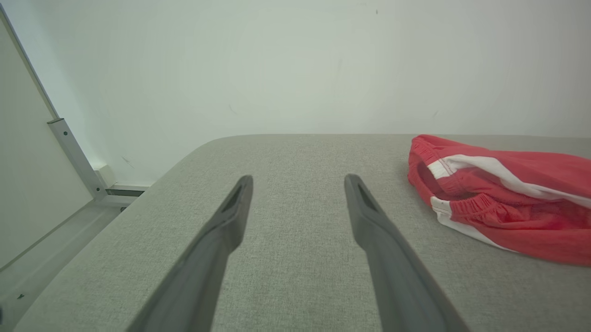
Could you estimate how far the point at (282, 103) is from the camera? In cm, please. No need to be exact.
about 65 centimetres
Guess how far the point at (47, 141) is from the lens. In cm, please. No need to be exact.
about 60 centimetres
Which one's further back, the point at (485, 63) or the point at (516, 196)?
the point at (485, 63)
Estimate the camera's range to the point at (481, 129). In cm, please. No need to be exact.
about 62 centimetres
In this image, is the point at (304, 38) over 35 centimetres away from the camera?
yes
